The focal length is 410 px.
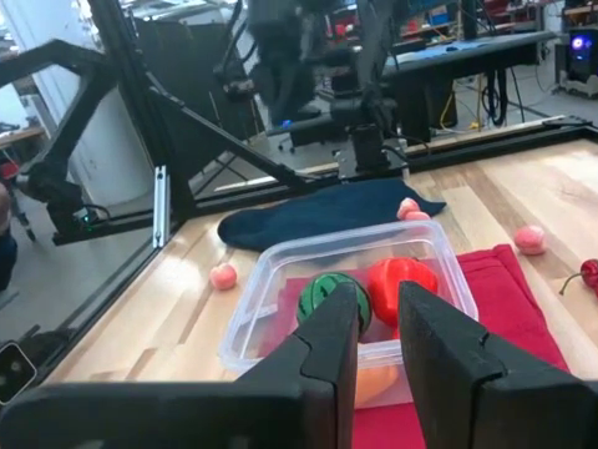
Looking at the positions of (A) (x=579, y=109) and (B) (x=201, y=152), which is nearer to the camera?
(B) (x=201, y=152)

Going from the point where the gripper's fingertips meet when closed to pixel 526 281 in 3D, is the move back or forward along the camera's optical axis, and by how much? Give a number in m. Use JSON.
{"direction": "forward", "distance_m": 0.247}

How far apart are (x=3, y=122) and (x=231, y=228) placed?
146.09 inches

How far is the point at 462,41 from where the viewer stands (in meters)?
1.202

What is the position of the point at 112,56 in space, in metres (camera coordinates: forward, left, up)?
(0.662, 0.291, 0.264)

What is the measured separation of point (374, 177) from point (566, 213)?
0.307m

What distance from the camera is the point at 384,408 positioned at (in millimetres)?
268

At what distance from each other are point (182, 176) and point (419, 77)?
2.180 feet

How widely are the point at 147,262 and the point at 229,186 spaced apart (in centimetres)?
25.0

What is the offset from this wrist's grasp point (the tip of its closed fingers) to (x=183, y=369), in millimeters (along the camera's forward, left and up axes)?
(271, 125, -114)

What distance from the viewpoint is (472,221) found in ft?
1.584

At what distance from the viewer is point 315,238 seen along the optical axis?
392 mm

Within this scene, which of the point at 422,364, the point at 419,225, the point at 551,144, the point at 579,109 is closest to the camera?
the point at 422,364

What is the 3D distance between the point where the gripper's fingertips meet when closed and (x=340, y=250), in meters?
0.276

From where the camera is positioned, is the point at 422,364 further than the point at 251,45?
No

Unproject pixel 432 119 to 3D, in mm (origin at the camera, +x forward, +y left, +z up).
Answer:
(1119, -383, 300)

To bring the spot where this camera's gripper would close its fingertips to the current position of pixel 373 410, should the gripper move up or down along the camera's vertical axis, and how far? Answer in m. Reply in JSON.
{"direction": "down", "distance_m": 0.107}

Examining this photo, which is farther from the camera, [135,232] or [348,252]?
[135,232]

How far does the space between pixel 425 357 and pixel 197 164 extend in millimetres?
732

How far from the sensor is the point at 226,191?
80.7 cm

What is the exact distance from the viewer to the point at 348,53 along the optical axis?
0.509 metres

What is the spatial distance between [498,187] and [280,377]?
0.575 meters

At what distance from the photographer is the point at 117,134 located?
365.0cm

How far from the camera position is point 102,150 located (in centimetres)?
362.5

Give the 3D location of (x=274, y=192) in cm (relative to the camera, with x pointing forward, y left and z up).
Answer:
(74.6, 4.2, 5.8)

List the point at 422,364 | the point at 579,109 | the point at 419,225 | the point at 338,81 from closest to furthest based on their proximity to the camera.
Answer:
the point at 422,364, the point at 419,225, the point at 338,81, the point at 579,109

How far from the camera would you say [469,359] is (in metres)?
0.062
